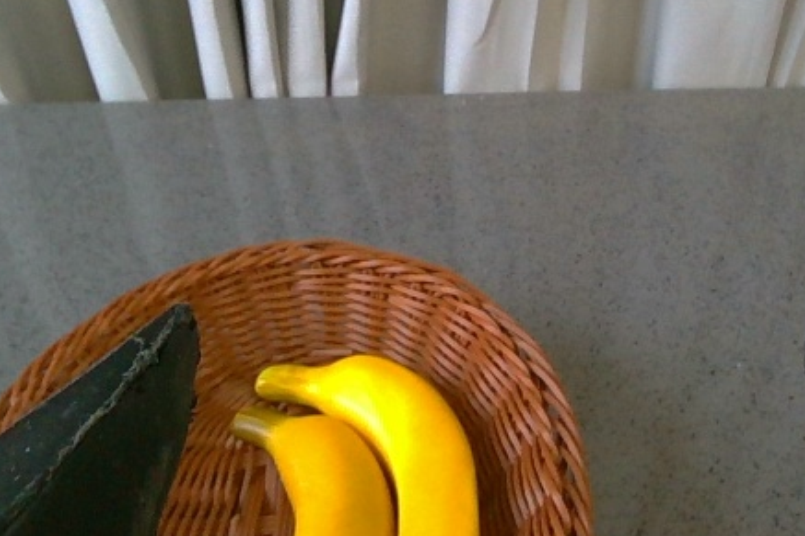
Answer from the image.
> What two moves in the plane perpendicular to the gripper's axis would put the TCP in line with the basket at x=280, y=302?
left by 9.2 cm, down by 18.0 cm
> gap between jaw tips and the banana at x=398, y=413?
23.0 cm
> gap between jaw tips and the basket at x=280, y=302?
29.5 cm
